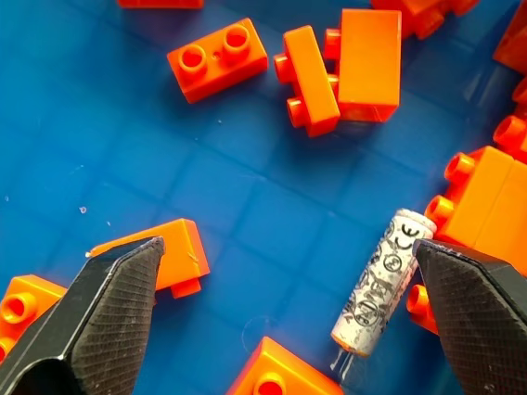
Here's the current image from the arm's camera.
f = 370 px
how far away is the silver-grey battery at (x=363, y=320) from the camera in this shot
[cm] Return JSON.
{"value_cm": 12}
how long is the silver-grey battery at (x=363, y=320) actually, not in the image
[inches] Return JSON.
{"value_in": 2}
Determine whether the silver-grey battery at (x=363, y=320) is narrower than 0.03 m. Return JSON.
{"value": true}
